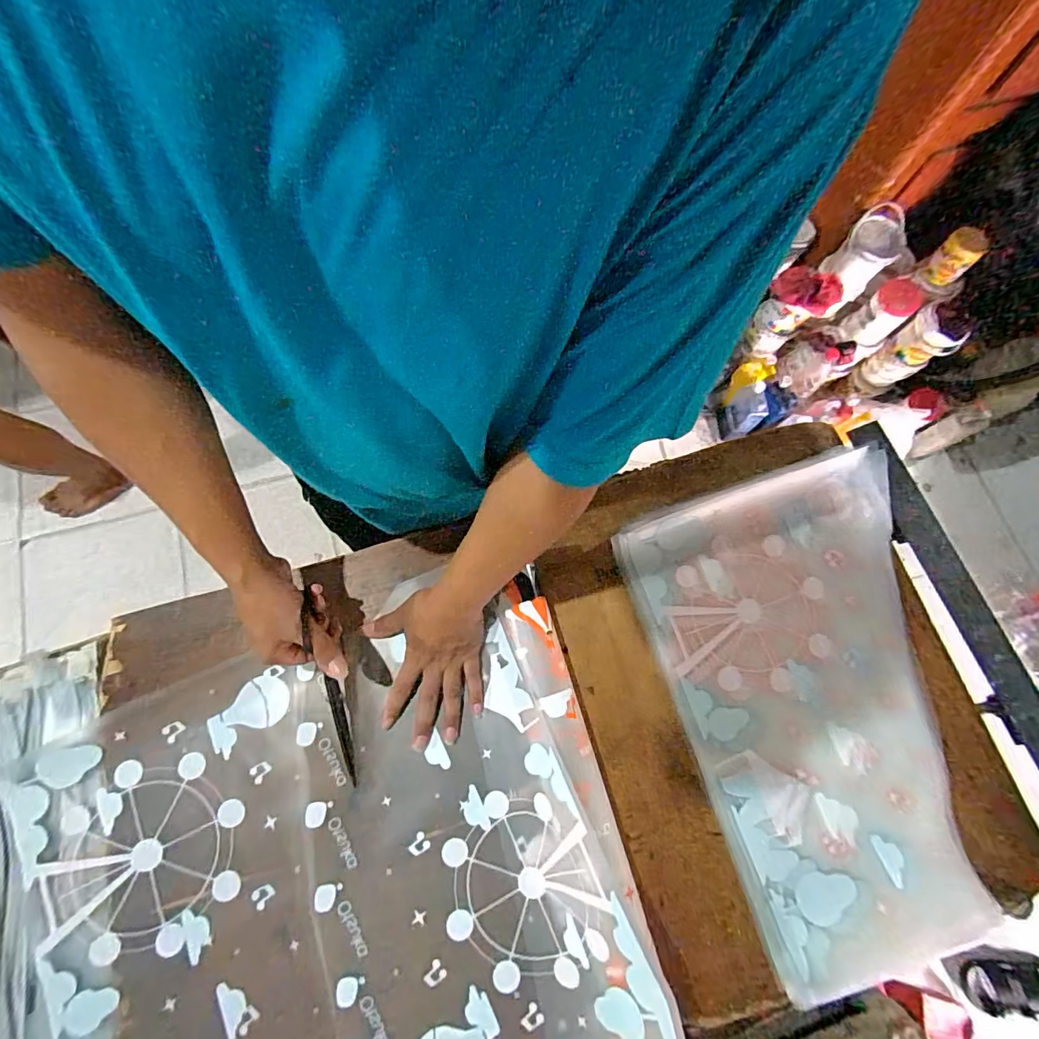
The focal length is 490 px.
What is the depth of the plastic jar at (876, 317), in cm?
135.4
